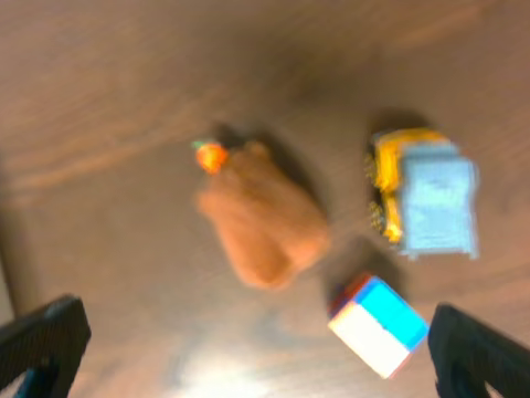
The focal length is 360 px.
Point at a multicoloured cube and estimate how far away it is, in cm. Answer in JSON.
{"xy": [378, 324], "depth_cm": 26.1}
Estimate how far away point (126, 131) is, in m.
0.36
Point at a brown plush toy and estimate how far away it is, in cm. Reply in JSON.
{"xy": [264, 215], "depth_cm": 25.9}
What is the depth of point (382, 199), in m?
0.30
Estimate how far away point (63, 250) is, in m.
0.35
